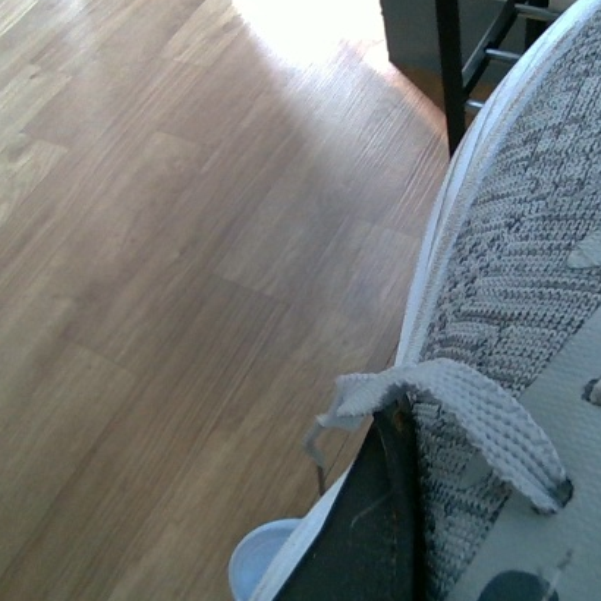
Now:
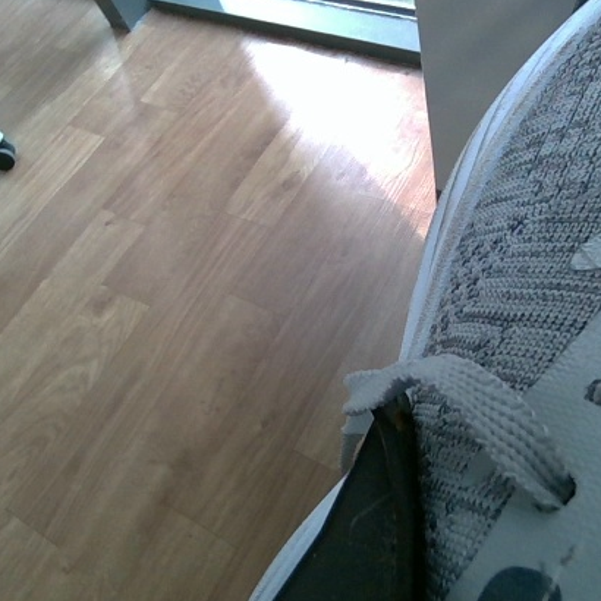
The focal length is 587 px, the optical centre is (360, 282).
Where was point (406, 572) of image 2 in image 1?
on the gripper
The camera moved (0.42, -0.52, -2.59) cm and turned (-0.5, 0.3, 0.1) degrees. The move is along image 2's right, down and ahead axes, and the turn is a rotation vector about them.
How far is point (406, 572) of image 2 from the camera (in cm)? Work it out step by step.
In image 1: it moves with the camera, so can't triangulate
Depth ≈ 6.6 cm
